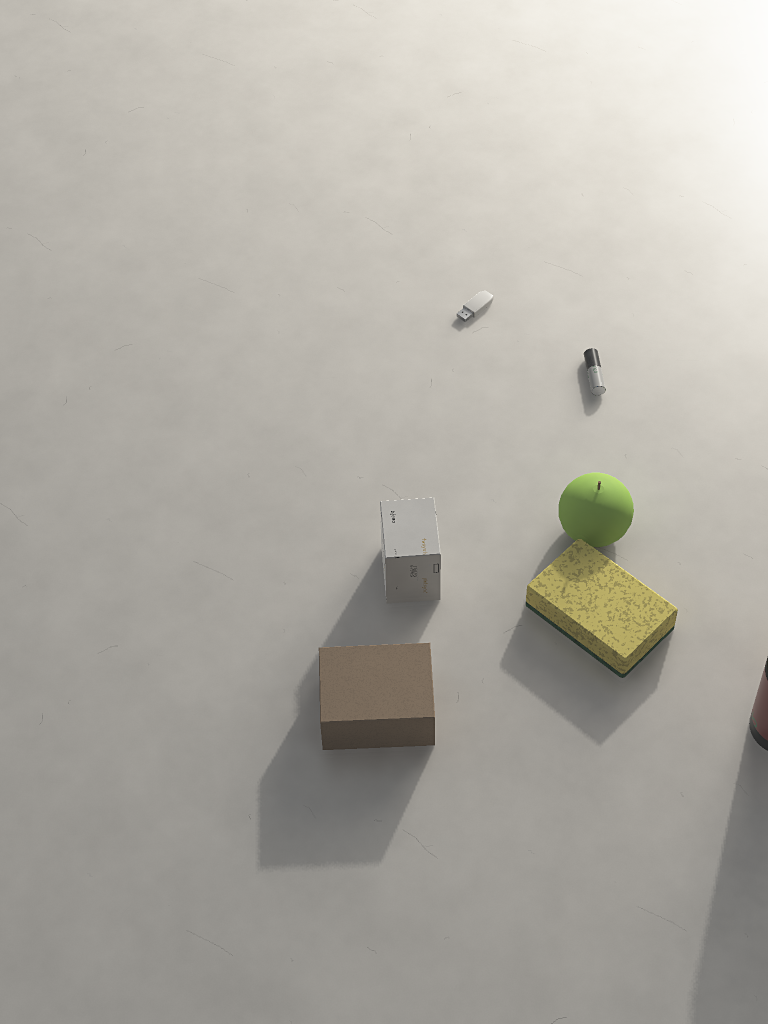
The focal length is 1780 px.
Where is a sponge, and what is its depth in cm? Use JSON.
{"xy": [601, 607], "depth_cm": 155.6}
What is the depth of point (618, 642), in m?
1.534
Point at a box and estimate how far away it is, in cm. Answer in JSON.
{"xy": [376, 696], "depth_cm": 148.7}
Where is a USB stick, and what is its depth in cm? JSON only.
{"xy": [475, 305], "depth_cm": 180.5}
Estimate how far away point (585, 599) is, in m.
1.562
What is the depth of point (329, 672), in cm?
150.2
